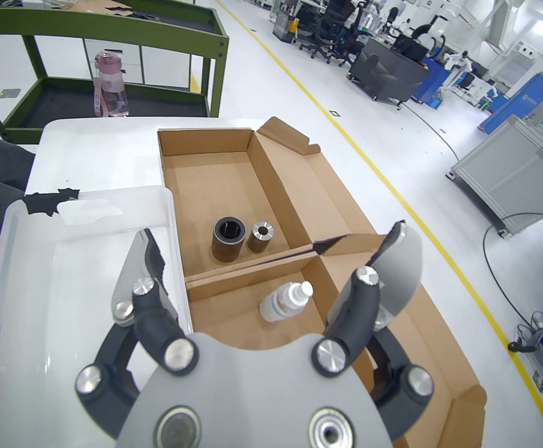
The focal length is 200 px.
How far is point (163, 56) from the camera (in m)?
1.560
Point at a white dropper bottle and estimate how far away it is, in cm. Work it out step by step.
Pixel: (282, 303)
Edge pixels: (278, 287), (295, 316)
Span in the image = √((295 − 278)² + (316 − 287)²) = 34 px
True span ≈ 4.3 cm
Depth = focal length × true span ÷ span in the image = 200 × 4.3 ÷ 34 = 25.3 cm
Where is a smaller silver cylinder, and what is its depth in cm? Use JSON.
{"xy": [260, 237], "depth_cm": 34.9}
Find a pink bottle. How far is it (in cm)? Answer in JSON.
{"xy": [107, 84], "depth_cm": 67.4}
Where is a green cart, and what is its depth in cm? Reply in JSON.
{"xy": [115, 25], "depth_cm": 42.2}
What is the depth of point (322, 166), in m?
0.613
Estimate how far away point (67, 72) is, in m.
1.526
